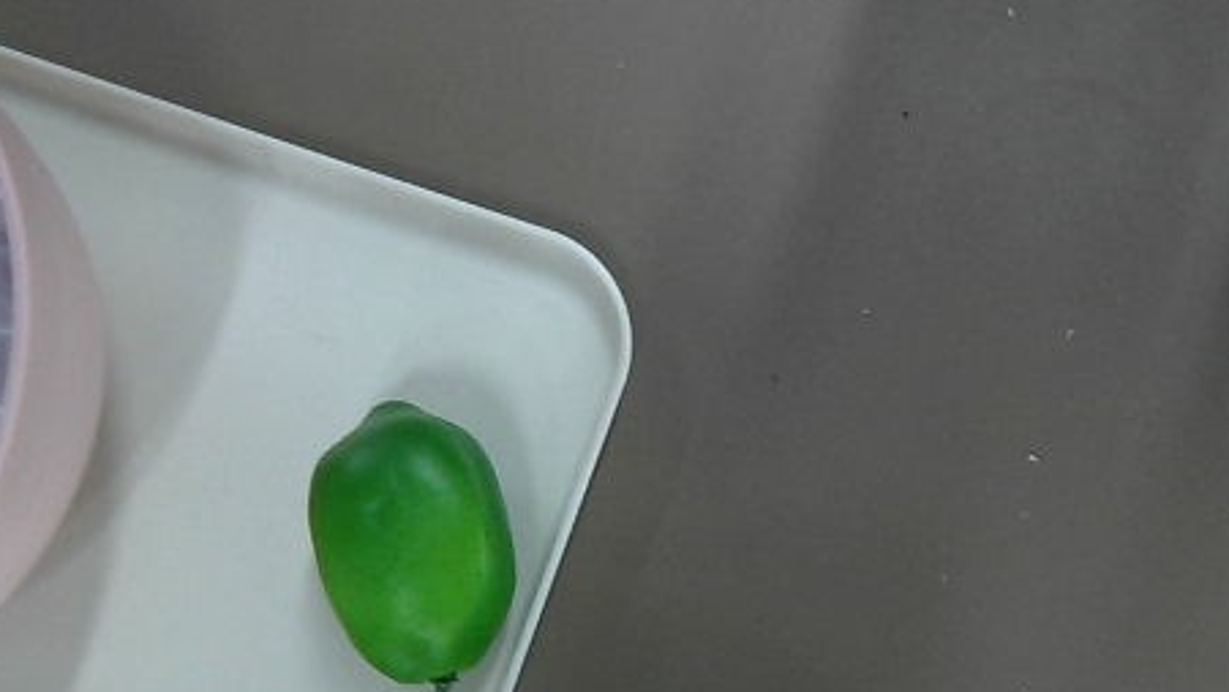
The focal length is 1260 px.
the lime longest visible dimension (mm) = 75
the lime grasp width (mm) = 49
